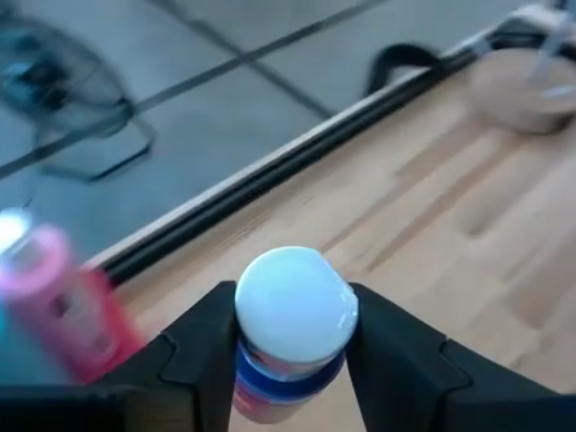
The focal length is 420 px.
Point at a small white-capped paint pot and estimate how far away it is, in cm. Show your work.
Position in the image: (296, 302)
Edges: (242, 334), (350, 335)
Apparent span = sqrt((350 - 242)**2 + (335 - 334)**2) = 108 px
Physical span ~ 2.2 cm
Distance from the camera = focal length * physical span / apparent span = 420 * 2.2 / 108 = 8.6 cm
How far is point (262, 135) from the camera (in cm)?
183.6
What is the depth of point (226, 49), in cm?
225.8
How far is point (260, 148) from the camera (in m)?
1.783
